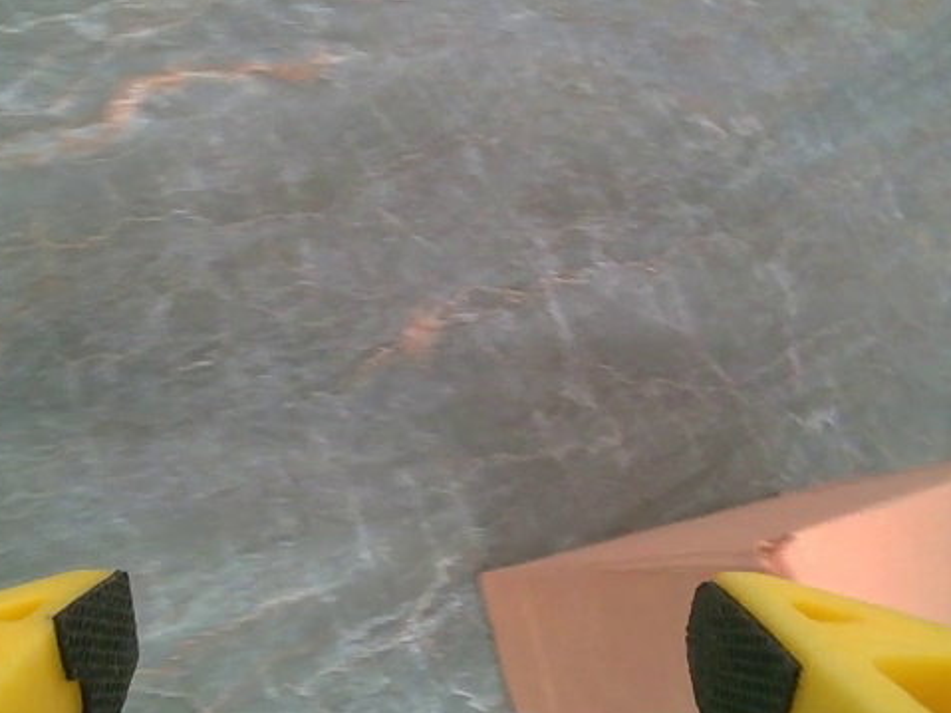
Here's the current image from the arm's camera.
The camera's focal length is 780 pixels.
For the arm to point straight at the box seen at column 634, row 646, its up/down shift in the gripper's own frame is 8cm down.
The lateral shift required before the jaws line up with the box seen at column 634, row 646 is 5cm to the right.
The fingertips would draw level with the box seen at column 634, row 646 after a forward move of 6cm.
